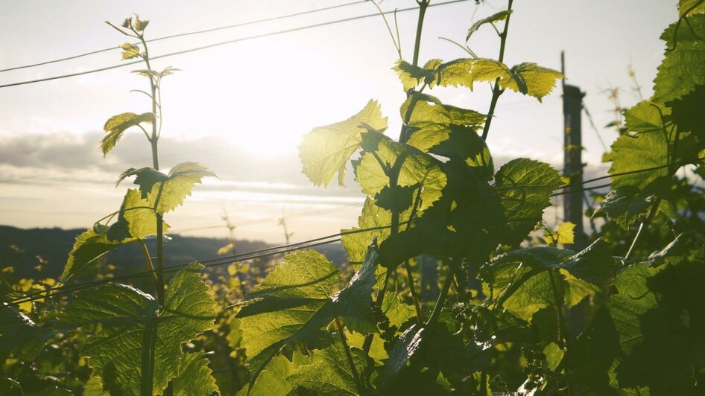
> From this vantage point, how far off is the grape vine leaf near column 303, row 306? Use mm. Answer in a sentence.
The distance from the camera to the grape vine leaf near column 303, row 306 is 652 millimeters.
